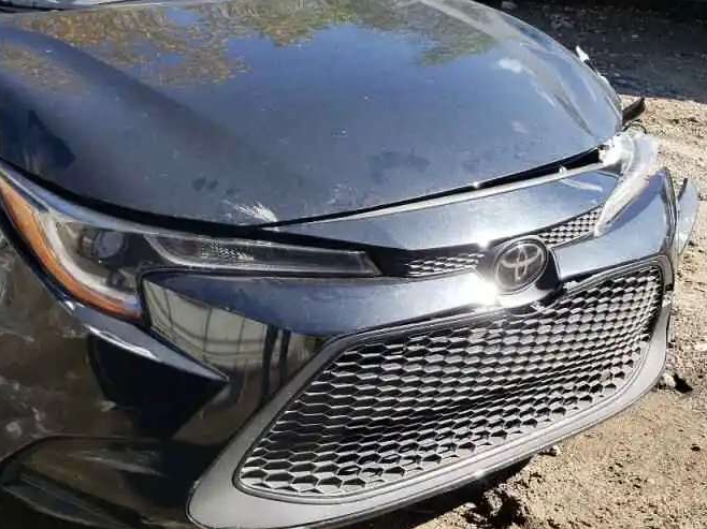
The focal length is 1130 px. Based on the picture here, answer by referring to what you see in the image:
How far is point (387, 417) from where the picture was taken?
225cm

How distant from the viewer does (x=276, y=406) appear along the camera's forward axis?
2.11 meters

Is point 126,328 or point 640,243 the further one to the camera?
point 640,243

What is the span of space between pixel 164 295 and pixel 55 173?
34 cm

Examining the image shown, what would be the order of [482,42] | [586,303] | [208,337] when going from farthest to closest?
[482,42], [586,303], [208,337]

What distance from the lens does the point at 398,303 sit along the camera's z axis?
2147 millimetres

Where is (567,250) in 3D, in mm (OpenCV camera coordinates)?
(440, -31, 2388)

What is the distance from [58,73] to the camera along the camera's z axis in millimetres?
2397

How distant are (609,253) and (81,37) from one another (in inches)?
51.0

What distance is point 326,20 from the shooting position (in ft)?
9.66

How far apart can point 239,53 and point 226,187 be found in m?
0.58

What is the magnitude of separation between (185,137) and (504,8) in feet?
23.9

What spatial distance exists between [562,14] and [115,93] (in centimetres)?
709

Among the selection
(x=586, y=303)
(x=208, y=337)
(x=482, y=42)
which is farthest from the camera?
(x=482, y=42)

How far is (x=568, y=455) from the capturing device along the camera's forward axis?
3.06 metres

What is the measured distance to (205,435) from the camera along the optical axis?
2.11 m

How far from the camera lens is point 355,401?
2200 mm

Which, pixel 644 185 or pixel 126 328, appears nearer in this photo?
pixel 126 328

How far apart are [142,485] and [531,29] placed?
181cm

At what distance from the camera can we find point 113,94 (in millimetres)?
2340

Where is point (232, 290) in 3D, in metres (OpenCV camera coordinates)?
(-0.22, 0.05, 2.07)

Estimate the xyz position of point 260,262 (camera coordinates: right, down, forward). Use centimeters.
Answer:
(-17, 0, 212)
